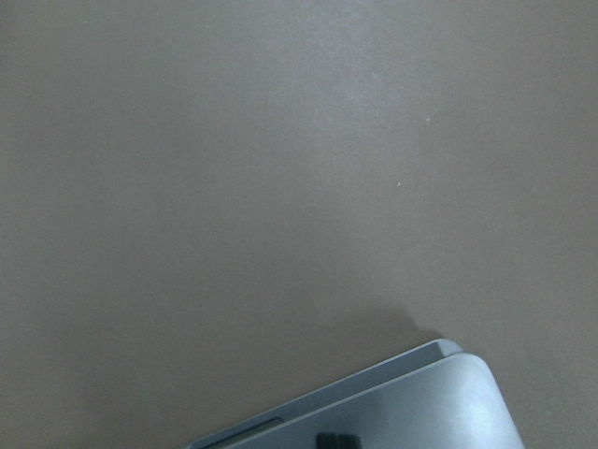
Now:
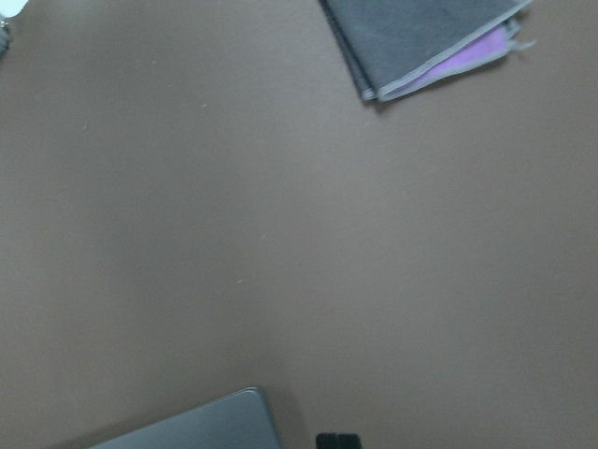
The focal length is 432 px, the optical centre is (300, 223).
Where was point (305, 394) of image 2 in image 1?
[507, 355]
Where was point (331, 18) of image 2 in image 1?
out of view
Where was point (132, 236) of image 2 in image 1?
[221, 133]
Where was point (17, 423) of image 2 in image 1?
[45, 422]
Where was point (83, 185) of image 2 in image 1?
[145, 66]
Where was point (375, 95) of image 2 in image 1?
out of view
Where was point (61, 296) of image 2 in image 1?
[114, 224]
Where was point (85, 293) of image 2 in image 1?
[152, 218]
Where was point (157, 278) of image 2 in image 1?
[262, 192]
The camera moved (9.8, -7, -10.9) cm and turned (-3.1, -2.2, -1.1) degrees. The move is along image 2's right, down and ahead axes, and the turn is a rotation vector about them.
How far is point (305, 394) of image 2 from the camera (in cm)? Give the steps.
Same point in image 1: (507, 355)
Lens distortion: small
With the camera's turn undone = (507, 355) rotated by (3.1, 2.2, 1.1) degrees = (522, 336)
Shift in x = 522 − 305 = 217 px
Pixels from centre = 522 − 300 = 222 px
Depth = (focal length × move right − pixels from centre × move ahead) / shift = (432 × 9.8 − 222 × (-10.9)) / 217 = (4233.6 − (-2419.8)) / 217 = 6653.4 / 217 = 30.7 cm
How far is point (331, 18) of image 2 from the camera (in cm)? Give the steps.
Same point in image 1: out of view, so can't triangulate
Depth ≈ 33.5 cm
